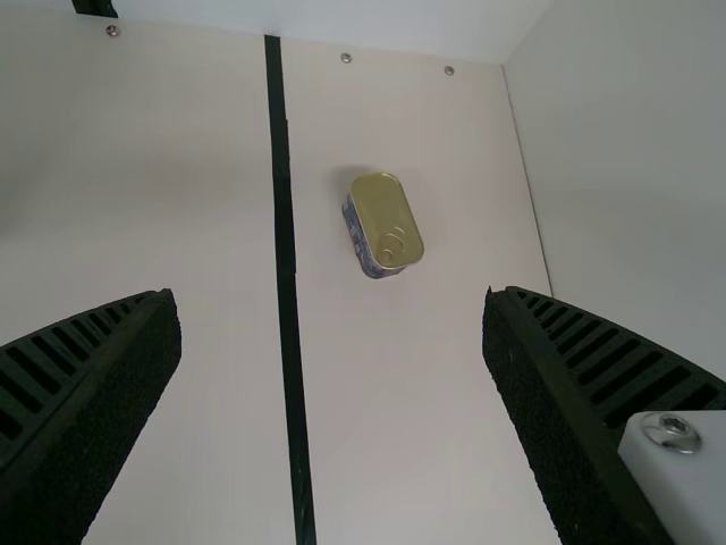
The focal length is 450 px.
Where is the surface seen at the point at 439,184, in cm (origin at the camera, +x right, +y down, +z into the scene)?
(9.0, -10.4, 52.9)

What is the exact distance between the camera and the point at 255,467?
1.265ft

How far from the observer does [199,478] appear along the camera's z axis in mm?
371

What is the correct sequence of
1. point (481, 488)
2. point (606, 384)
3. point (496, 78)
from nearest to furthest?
point (606, 384), point (481, 488), point (496, 78)

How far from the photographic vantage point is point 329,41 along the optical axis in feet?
1.784

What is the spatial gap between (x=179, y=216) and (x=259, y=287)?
0.104 metres

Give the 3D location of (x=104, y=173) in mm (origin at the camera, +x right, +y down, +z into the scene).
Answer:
(-249, -95, 425)

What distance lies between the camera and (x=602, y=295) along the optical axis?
1.515ft

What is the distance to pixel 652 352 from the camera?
79 mm

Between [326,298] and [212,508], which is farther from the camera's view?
[326,298]

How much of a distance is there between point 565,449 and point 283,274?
391 millimetres

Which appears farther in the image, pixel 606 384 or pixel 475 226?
pixel 475 226

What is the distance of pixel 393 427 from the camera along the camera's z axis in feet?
1.407

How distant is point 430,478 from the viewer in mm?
424

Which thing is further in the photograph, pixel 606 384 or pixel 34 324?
pixel 34 324

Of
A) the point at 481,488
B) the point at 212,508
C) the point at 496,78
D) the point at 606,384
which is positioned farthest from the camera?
the point at 496,78

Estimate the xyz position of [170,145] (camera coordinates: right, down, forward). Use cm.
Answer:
(-19.7, -12.8, 45.1)

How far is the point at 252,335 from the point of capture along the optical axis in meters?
0.418

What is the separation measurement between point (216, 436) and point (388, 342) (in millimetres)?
182

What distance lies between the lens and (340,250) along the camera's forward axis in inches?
18.46

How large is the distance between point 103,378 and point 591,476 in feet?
0.267

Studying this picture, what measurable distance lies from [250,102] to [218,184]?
4.23 inches

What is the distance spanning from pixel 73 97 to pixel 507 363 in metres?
0.506
